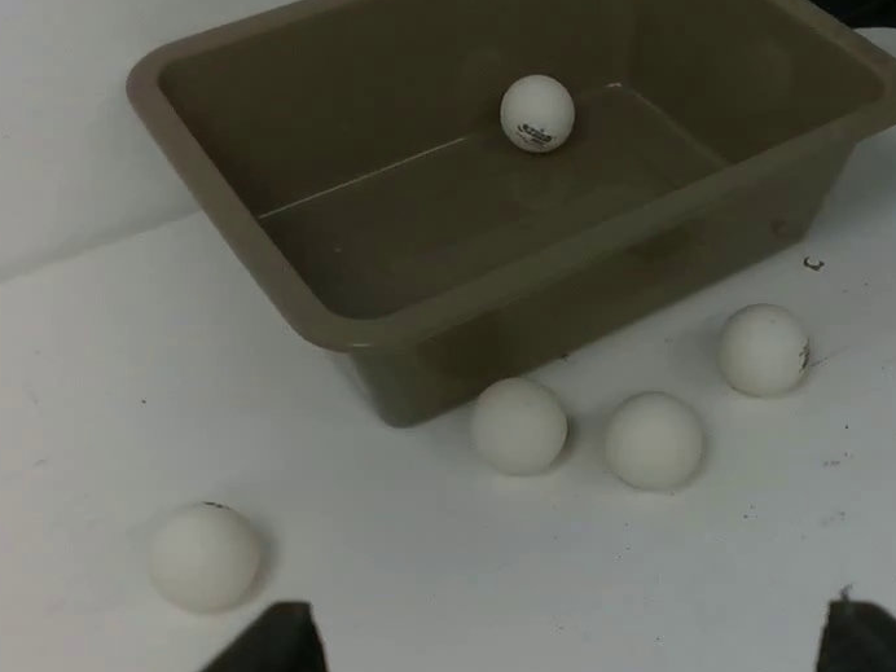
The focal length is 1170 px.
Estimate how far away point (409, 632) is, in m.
0.443
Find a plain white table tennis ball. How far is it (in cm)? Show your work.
Location: (651, 443)
Edge pixels: (654, 392), (654, 490)
Size in pixels = 490 - 392 = 98 px
Actual size ≈ 4.0 cm
Distance from the camera = focal length * actual size / size in pixels = 1170 * 4.0 / 98 = 47.8 cm
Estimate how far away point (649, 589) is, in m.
0.459
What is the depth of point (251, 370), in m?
0.538
